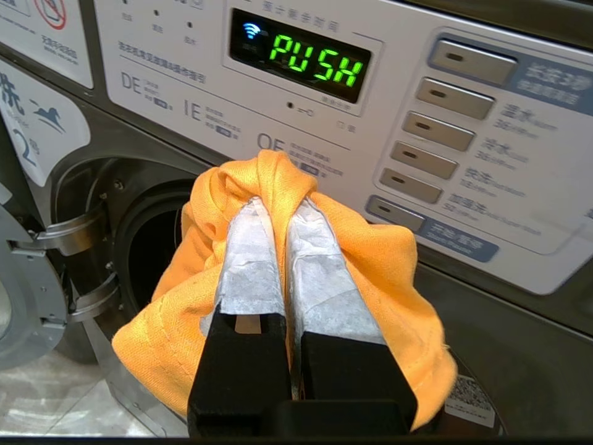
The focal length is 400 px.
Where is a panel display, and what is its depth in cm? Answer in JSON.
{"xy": [316, 59], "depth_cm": 17.9}
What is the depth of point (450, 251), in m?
0.207
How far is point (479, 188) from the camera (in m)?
0.179
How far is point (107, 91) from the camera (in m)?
0.273
